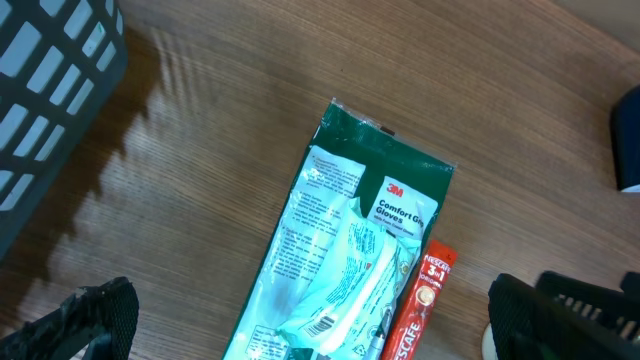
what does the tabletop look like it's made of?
it looks like brown wood or a wood-grain laminate.

Camera distance of the surface at 360,156 in metres?
Depth: 0.294 metres.

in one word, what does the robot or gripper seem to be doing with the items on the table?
picking

Now determine: the surface at 458,143 or the printed barcode at 320,325, which is farther from the camera?
Farther: the surface at 458,143

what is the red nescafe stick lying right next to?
it's lying right next to the green and light blue 3m comfort grip gloves package.

distance the surface at 515,221 and the printed barcode at 320,325
Answer in metres.
Just about 0.234 metres.

